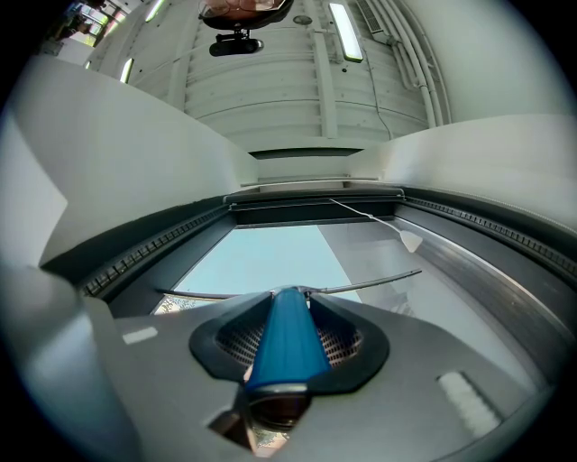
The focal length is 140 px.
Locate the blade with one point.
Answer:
(370, 283)

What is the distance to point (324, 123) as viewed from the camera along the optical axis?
1.130 meters

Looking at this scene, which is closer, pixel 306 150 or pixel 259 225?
pixel 259 225

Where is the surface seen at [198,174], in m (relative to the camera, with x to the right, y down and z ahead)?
(-0.269, -0.151, 0.334)

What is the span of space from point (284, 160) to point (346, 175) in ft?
1.818

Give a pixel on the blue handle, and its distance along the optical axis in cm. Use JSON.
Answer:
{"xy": [288, 338], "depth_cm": 6.7}

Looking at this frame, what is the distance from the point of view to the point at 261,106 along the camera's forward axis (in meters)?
1.155

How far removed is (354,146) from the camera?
113.3 centimetres

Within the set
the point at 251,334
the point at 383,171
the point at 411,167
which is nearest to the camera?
the point at 251,334

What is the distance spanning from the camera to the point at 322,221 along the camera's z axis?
0.499m

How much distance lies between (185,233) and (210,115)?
1733 millimetres

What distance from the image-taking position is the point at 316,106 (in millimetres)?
1172

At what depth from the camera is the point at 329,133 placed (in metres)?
1.106

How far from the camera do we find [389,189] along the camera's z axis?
18.09 inches

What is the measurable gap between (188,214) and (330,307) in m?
0.351

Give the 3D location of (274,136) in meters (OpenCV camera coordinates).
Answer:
(-0.186, -0.951, 1.276)

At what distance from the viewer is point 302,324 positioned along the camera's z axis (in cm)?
8.0

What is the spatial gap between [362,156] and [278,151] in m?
0.751

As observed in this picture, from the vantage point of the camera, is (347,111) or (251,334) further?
(347,111)
